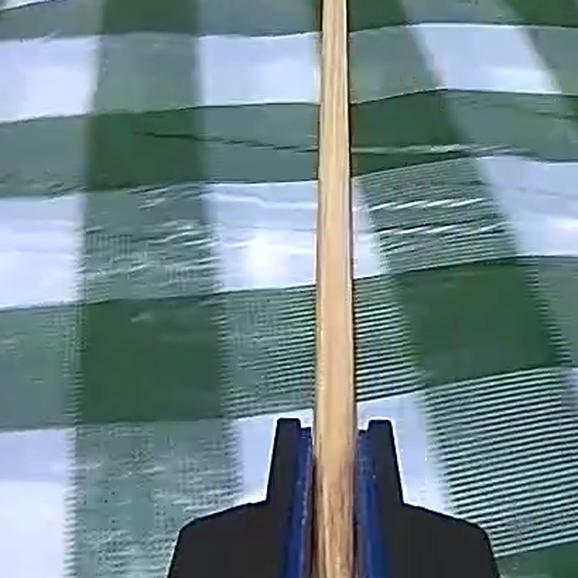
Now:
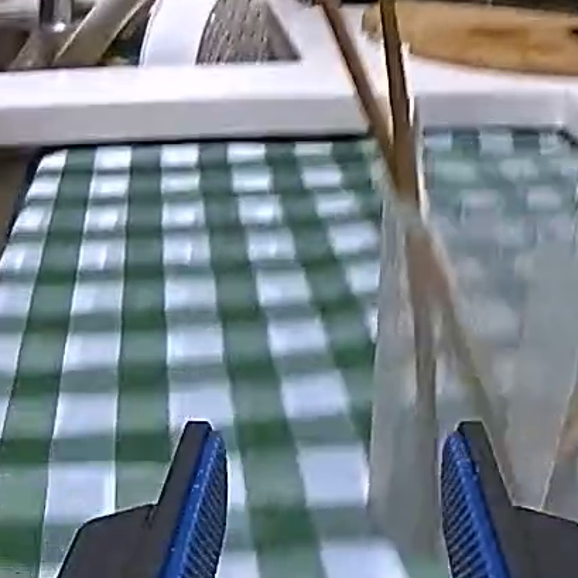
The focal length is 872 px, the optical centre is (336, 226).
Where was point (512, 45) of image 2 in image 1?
out of view
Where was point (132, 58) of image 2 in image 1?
out of view
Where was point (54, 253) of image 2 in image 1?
out of view
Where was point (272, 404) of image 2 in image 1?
out of view
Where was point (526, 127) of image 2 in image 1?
out of view
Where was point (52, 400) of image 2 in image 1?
out of view
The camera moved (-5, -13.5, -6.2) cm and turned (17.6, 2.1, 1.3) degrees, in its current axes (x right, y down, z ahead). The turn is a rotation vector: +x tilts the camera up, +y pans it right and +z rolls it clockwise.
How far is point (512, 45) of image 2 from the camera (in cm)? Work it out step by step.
Same point in image 1: out of view, so can't triangulate
Depth by eye ≈ 88.6 cm
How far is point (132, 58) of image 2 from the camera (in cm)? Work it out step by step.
Same point in image 1: out of view, so can't triangulate
Depth by eye ≈ 95.8 cm
